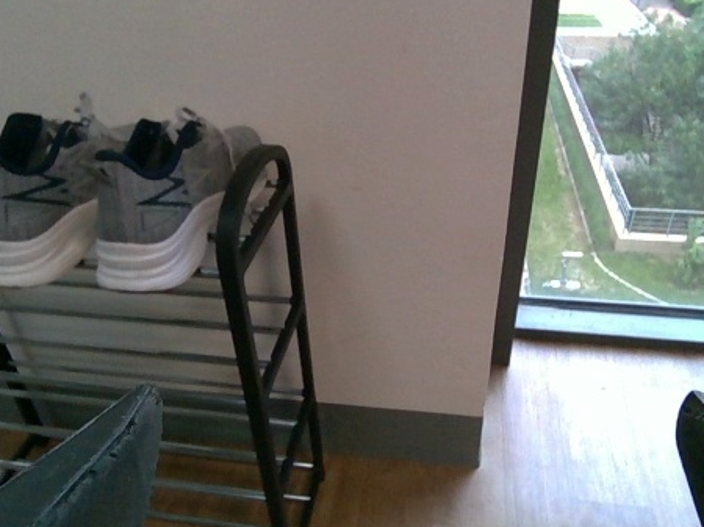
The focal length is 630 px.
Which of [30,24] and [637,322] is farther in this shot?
[637,322]

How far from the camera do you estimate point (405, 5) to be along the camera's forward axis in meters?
0.542

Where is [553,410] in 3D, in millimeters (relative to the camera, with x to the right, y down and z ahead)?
(350, 256, 1072)

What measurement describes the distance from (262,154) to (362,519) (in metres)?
0.603

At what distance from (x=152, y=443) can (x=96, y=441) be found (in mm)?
14

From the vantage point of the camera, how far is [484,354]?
75.2 centimetres

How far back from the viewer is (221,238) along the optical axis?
465mm

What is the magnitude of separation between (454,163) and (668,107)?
0.526 m

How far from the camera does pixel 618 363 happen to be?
46.00 inches

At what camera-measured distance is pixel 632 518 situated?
35.02 inches

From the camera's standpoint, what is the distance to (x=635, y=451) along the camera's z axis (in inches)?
39.05

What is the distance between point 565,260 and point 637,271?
0.432 feet

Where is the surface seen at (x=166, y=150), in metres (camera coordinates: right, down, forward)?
(-0.162, -0.099, 0.550)

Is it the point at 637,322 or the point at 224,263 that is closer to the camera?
the point at 224,263

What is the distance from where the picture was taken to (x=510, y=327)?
40.22 inches

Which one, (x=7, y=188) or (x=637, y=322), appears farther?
(x=637, y=322)

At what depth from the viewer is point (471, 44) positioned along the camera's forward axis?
55.2cm

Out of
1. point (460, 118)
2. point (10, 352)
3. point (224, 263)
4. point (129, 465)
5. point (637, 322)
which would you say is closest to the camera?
point (129, 465)

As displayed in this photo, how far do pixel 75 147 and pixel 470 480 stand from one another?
73.5 cm

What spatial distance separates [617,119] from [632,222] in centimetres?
19.8

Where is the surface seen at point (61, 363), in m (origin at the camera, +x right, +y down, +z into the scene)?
(-0.404, 0.140, 0.874)

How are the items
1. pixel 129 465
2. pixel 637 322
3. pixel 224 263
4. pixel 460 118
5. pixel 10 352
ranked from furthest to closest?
pixel 637 322, pixel 10 352, pixel 460 118, pixel 224 263, pixel 129 465

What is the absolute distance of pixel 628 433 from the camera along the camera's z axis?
3.357 feet
